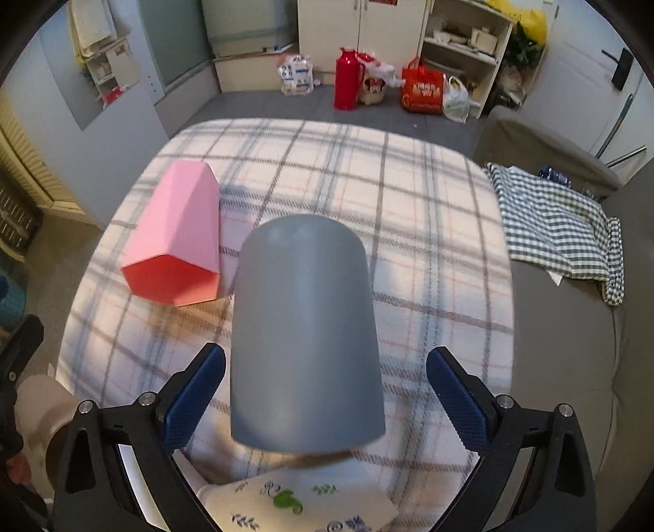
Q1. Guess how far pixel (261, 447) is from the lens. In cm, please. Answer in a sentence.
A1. Pixel (261, 447) appears at a camera distance of 7.2 cm.

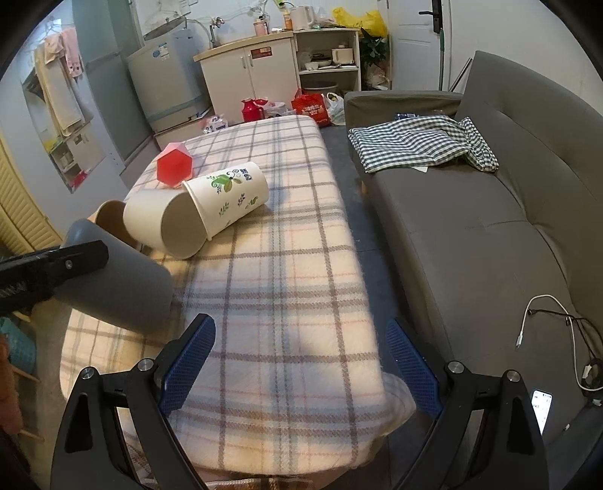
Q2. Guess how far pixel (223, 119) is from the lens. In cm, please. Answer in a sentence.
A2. Pixel (223, 119) appears at a camera distance of 149.7 cm.

